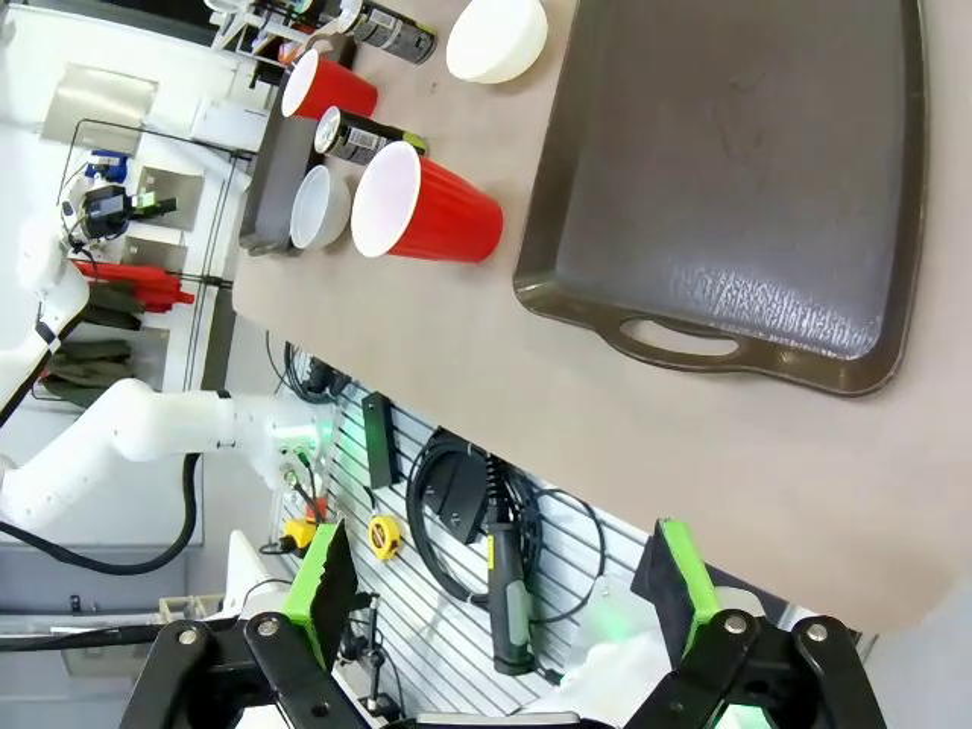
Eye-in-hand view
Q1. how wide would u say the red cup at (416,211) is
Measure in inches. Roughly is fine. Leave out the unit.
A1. 3

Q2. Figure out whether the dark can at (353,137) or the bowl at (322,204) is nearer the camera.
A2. dark can

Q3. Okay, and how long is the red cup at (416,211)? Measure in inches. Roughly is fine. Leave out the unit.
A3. 5

